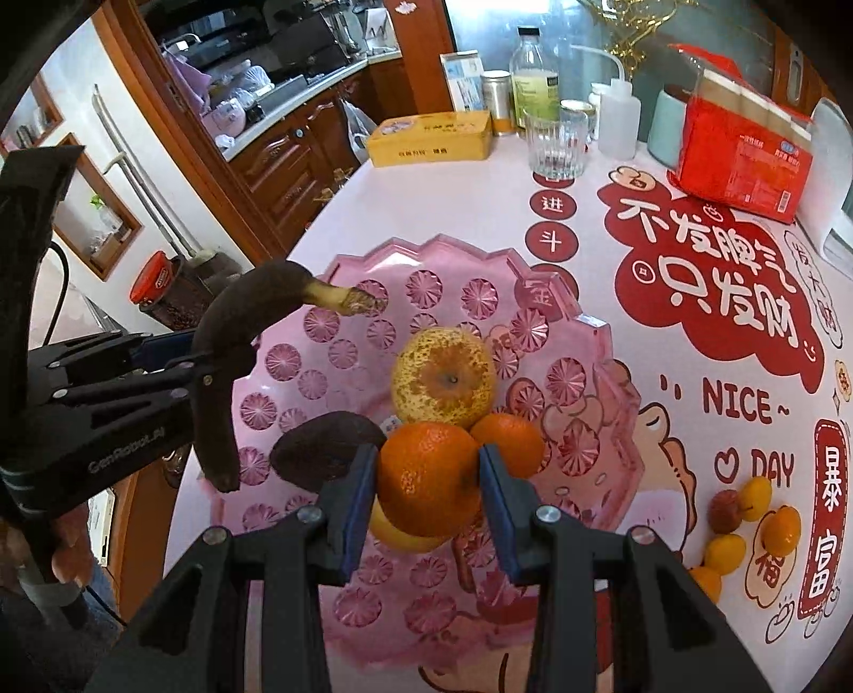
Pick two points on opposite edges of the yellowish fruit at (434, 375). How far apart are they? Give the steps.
Actual size ~ 6.1 cm
Opposite edges: (392, 371), (496, 382)
Size in the image = sqrt((496 - 392)**2 + (382 - 371)**2) = 105 px
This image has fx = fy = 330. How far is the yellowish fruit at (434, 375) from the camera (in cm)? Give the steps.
Depth = focal length * actual size / size in the image = 330 * 6.1 / 105 = 19.2 cm
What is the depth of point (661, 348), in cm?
22.2
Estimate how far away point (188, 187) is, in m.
0.751
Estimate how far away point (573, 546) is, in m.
0.064
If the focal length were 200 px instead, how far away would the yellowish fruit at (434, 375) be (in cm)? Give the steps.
Depth = focal length * actual size / size in the image = 200 * 6.1 / 105 = 11.6 cm
